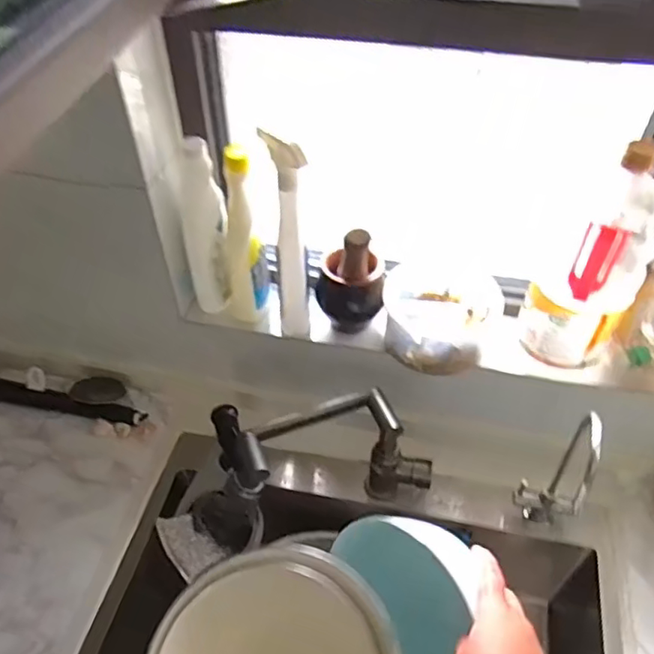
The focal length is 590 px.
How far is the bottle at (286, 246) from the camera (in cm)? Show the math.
Edge pixels: (281, 138), (305, 338)
Real span ~ 25.7 cm
Apparent span = sqrt((305 - 281)**2 + (338 - 138)**2) = 201 px
Depth = focal length * real span / apparent span = 590 * 25.7 / 201 = 75.4 cm
